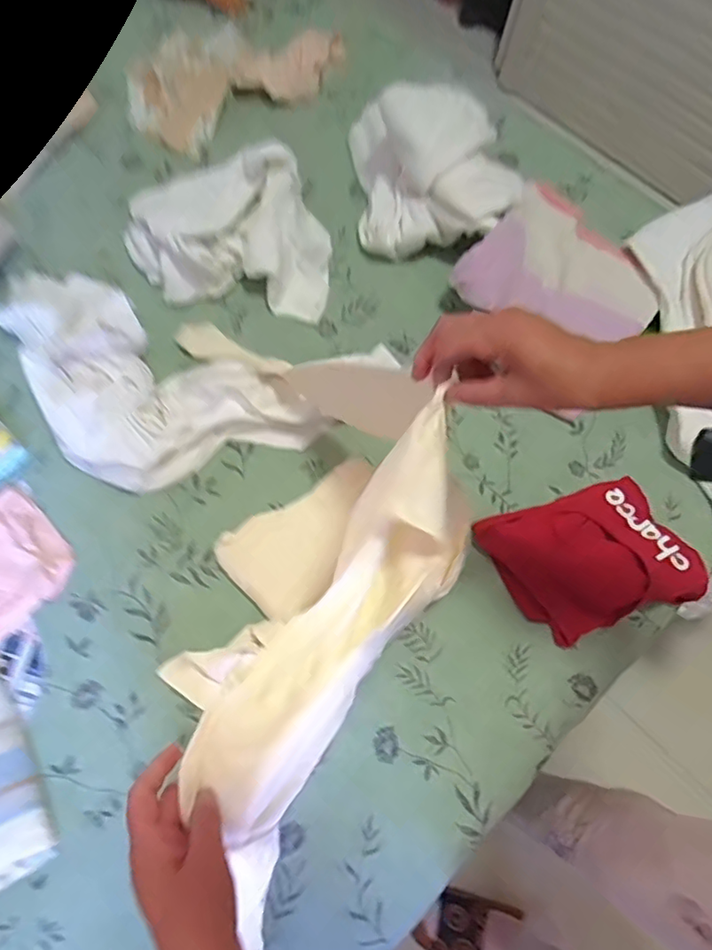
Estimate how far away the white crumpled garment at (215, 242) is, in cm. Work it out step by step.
Opposite edges: (124, 236), (330, 236)
Actual span ≈ 31.1 cm
Span in pixels = 330 − 124 = 206 px
Focal length ≈ 570 px
Depth = focal length × actual span ÷ span in pixels = 570 × 31.1 ÷ 206 = 86.1 cm
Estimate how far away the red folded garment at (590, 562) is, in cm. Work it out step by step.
Opposite edges: (521, 614), (696, 549)
Actual span ≈ 24.2 cm
Span in pixels = √((696 − 521)² + (614 − 549)²) = 187 px
Depth = focal length × actual span ÷ span in pixels = 570 × 24.2 ÷ 187 = 73.8 cm
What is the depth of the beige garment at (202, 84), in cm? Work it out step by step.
Opposite edges: (140, 132), (331, 33)
Actual span ≈ 38.2 cm
Span in pixels = √((331 − 140)² + (132 − 33)²) = 215 px
Depth = focal length × actual span ÷ span in pixels = 570 × 38.2 ÷ 215 = 101.3 cm
